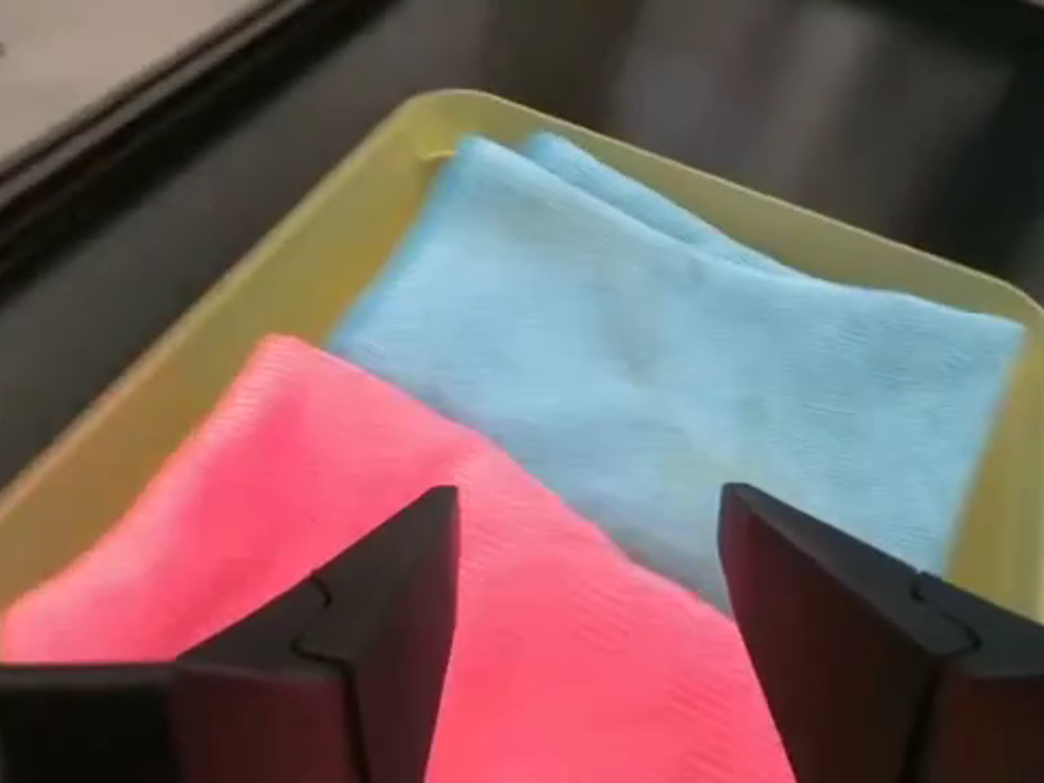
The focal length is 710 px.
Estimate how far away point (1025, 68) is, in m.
0.373
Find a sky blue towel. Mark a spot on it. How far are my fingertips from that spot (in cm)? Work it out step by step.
Where the fingertips would meet: at (595, 521), depth ≈ 11.0 cm
Sky blue towel: at (666, 368), depth ≈ 17.6 cm
Forward = object depth - fingertip depth = 17.6 - 11.0 = 6.6 cm
Right of the fingertips ≈ 2.4 cm
Down from the fingertips ≈ -2.6 cm
Straight-line distance = √(forward² + right² + down²) = √(6.6² + 2.4² + (-2.6)²) = 7.5 cm
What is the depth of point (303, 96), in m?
0.314
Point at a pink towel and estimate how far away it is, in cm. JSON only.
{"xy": [599, 692], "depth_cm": 12.7}
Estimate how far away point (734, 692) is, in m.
0.128
